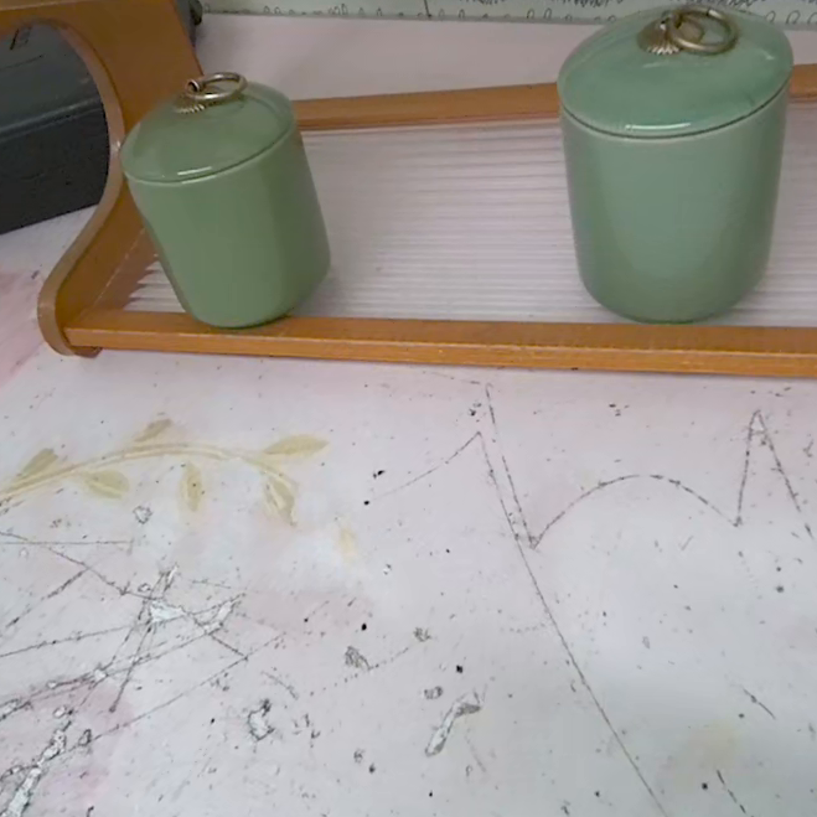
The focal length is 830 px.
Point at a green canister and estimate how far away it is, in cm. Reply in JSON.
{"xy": [673, 87], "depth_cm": 27.5}
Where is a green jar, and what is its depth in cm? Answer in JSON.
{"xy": [218, 180], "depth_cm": 32.6}
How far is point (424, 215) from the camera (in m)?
0.425
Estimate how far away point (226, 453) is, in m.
0.367
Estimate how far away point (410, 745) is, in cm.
27.0
